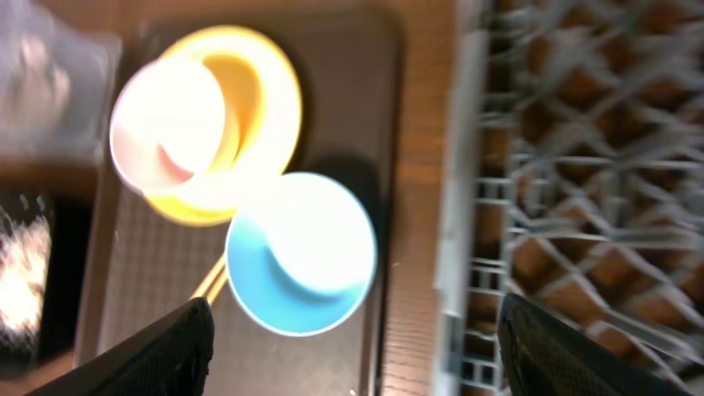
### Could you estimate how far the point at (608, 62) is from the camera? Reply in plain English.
From the lens, the point at (608, 62) is about 0.259 meters away.

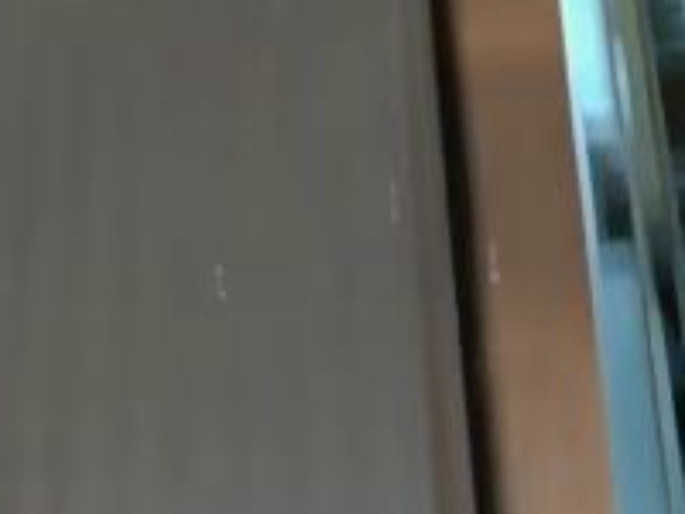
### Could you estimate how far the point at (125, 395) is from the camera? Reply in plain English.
From the lens, the point at (125, 395) is about 0.348 meters away.

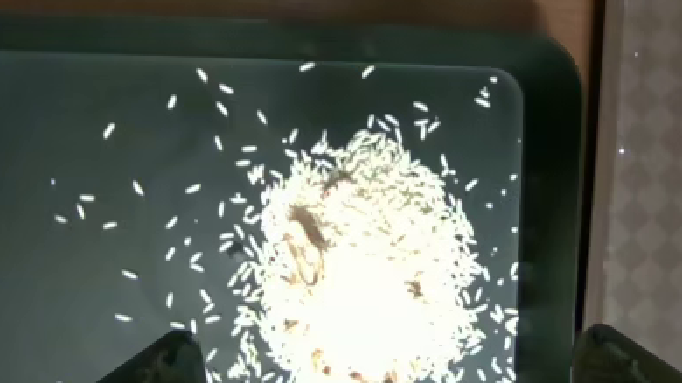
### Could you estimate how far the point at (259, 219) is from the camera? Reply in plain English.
From the lens, the point at (259, 219) is about 0.247 meters away.

